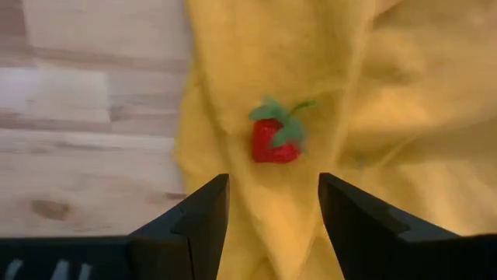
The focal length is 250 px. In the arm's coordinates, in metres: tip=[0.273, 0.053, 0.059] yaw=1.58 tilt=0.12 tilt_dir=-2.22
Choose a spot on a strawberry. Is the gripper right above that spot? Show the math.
Strawberry: pixel (275, 141)
Where the gripper would land: (277, 157)
Gap right in the image ≈ -0.002 m
Gap up in the image ≈ 0.009 m
Image right, in the arm's axes = (cos(yaw), sin(yaw)) = (cos(1.58), sin(1.58)) = (-0.009, 1.000)
Image up, in the arm's axes = (-sin(yaw), cos(yaw)) = (-1.000, -0.009)
Move = gap right * image right + gap up * image up = -0.002 * (-0.009, 1.000) + 0.009 * (-1.000, -0.009) = (-0.009, -0.002) m
Target = tip + move = (0.273, 0.053) + (-0.009, -0.002) = (0.264, 0.051) m
Distance to move = sqrt((-0.009)^2 + (-0.002)^2) = 0.009 m
Lined up (within 0.02 m)? 0.009 < 0.02, so yes
